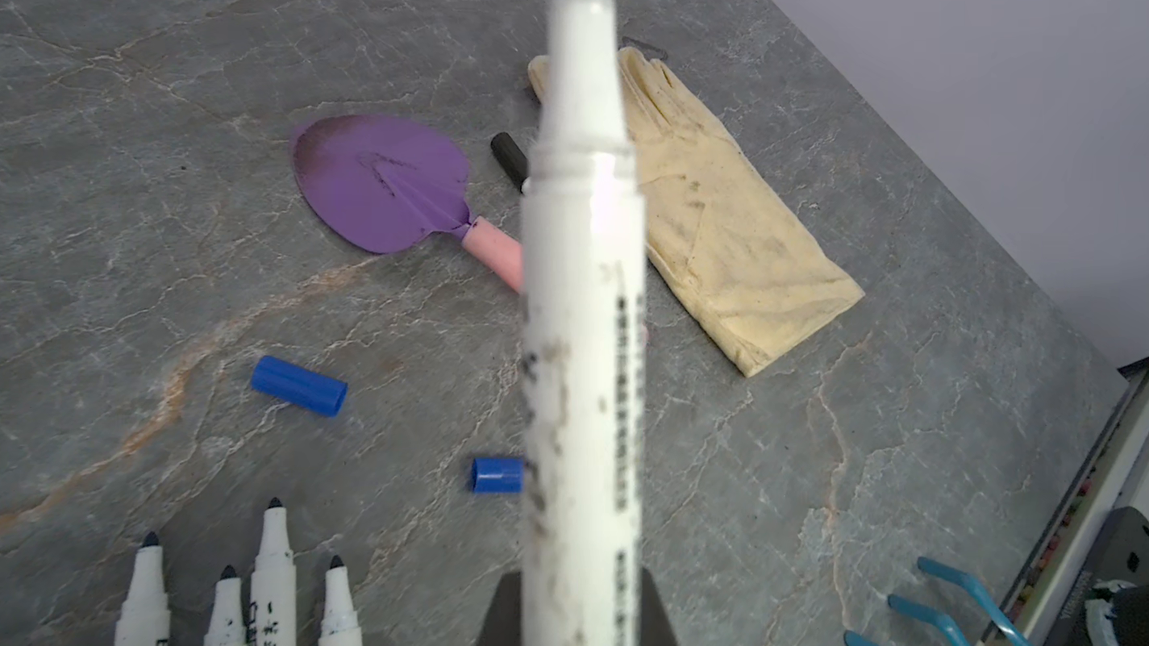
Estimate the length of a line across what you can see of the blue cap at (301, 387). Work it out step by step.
True span ~ 3.6 cm
Opposite edges: (254, 370), (343, 402)
Span in pixels = sqrt((343 - 254)**2 + (402 - 370)**2) = 95 px
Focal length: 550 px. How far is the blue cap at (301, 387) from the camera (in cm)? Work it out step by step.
Distance = focal length * true span / span in pixels = 550 * 3.6 / 95 = 20.8 cm
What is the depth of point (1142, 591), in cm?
28.4
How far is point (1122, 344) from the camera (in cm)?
49.5
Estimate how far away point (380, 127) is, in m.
0.283
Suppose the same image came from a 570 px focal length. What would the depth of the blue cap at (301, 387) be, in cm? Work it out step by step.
Distance = focal length * true span / span in pixels = 570 * 3.6 / 95 = 21.6 cm
